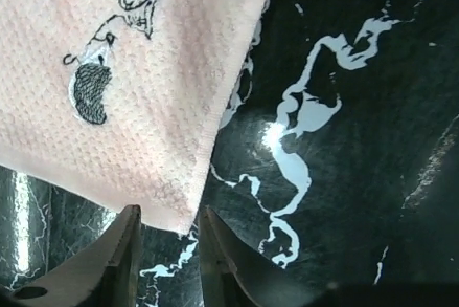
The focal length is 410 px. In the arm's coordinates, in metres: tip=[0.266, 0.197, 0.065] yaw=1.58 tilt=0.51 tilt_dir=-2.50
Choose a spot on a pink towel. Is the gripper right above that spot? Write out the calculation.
Pink towel: pixel (68, 42)
Spot straight below the gripper: (201, 160)
Offset right in the picture ≈ -0.062 m
Offset up in the picture ≈ 0.051 m
Picture right, in the arm's axes = (cos(yaw), sin(yaw)) = (cos(1.58), sin(1.58)) = (-0.009, 1.000)
Picture up, in the arm's axes = (-sin(yaw), cos(yaw)) = (-1.000, -0.009)
Move = offset right × picture right + offset up × picture up = -0.062 × (-0.009, 1.000) + 0.051 × (-1.000, -0.009) = (-0.050, -0.062) m
New position = tip + move = (0.266, 0.197) + (-0.050, -0.062) = (0.216, 0.135) m
Distance to move = √((-0.050)² + (-0.062)²) = 0.080 m
Lined up (within 0.02 m)? 0.080 ≥ 0.02, so no
